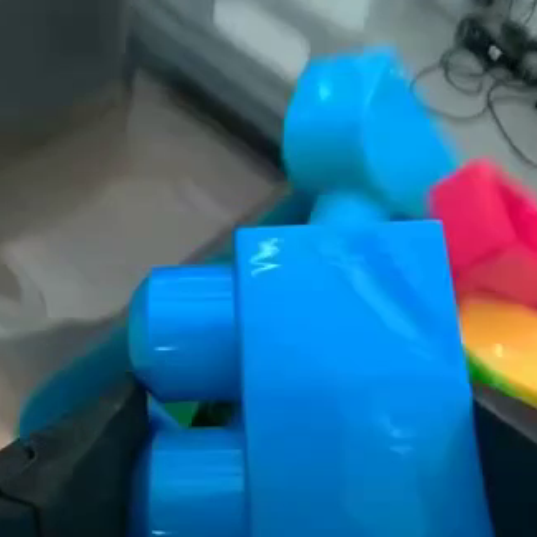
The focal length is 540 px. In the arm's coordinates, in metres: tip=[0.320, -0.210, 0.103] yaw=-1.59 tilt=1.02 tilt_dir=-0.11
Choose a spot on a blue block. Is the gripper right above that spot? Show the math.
Blue block: at (354, 389)
Where the gripper would land: (285, 390)
Gap right in the picture ≈ 0.006 m
Gap up in the picture ≈ -0.011 m
Picture right, in the arm's axes = (cos(yaw), sin(yaw)) = (cos(-1.59), sin(-1.59)) = (-0.019, -1.000)
Picture up, in the arm's axes = (-sin(yaw), cos(yaw)) = (1.000, -0.019)
Move = gap right × picture right + gap up × picture up = 0.006 × (-0.019, -1.000) + (-0.011) × (1.000, -0.019) = (-0.011, -0.006) m
Target = tip + move = (0.320, -0.210) + (-0.011, -0.006) = (0.309, -0.216) m
Length of the move = √((-0.011)² + (-0.006)²) = 0.013 m
Lined up (within 0.02 m)? 0.013 < 0.02, so yes
